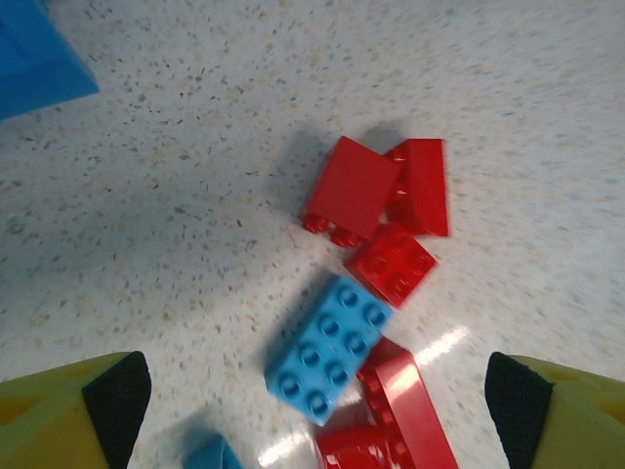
What is the forward (approach-axis) distance from the jaw tips to the blue brick located at (326, 358)? 2.5 in
